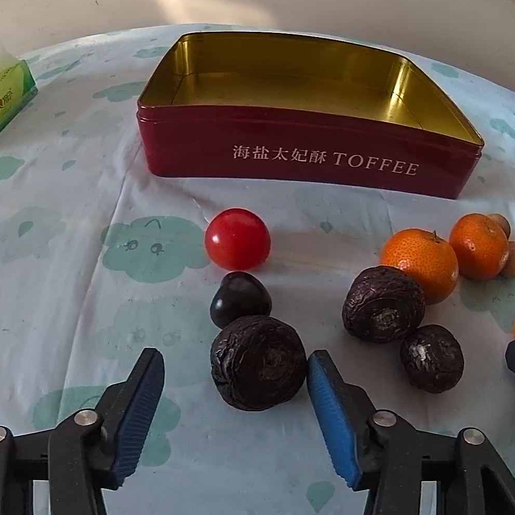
Tap the dark wrinkled fruit at column 259, row 364 on its right side, camera view. Does the dark wrinkled fruit at column 259, row 364 end up closer or farther, relative to the oval orange fruit at column 419, row 254?
1. closer
2. farther
2
To put the oval orange fruit at column 419, row 254 on the opposite side of the red tomato at column 236, row 240 in the camera's view, should it be moved left or right?
1. left
2. right
1
